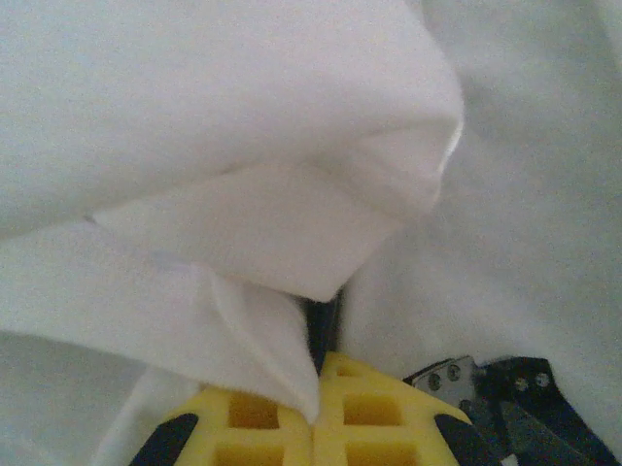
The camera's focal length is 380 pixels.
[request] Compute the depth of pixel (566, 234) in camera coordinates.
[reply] 93 mm
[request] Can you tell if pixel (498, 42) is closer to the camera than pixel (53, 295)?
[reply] no
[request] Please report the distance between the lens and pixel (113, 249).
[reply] 65 mm
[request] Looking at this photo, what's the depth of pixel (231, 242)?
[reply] 67 mm
